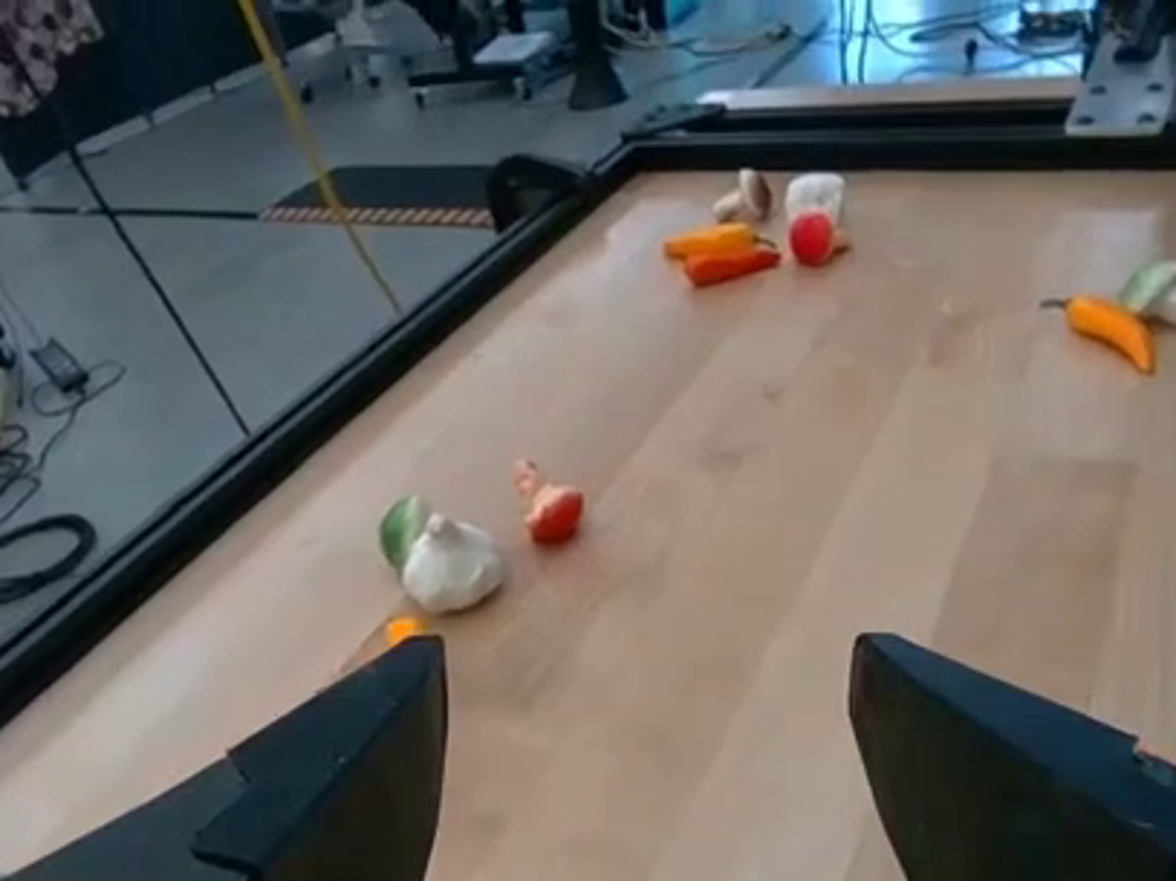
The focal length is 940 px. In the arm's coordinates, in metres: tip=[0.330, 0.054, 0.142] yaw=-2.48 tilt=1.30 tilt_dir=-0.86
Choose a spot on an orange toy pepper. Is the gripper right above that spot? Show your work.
Orange toy pepper: pixel (1105, 319)
Spot straight below the gripper: below the picture
Gap right in the picture ≈ 0.205 m
Gap up in the picture ≈ 0.301 m
Picture right, in the arm's axes = (cos(yaw), sin(yaw)) = (cos(-2.48), sin(-2.48)) = (-0.789, -0.614)
Picture up, in the arm's axes = (-sin(yaw), cos(yaw)) = (0.614, -0.789)
Move = gap right × picture right + gap up × picture up = 0.205 × (-0.789, -0.614) + 0.301 × (0.614, -0.789) = (0.023, -0.363) m
Goal = tip + move = (0.330, 0.054) + (0.023, -0.363) = (0.353, -0.309) m
Length of the move = √(0.023² + (-0.363)²) = 0.364 m
Lined up (within 0.02 m)? 0.364 ≥ 0.02, so no
